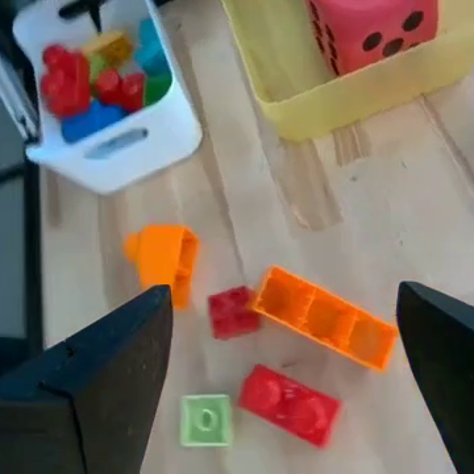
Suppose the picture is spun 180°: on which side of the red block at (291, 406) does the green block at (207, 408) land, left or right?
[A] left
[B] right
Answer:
[B]
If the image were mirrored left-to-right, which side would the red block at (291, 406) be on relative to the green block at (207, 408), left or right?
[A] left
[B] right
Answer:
[A]
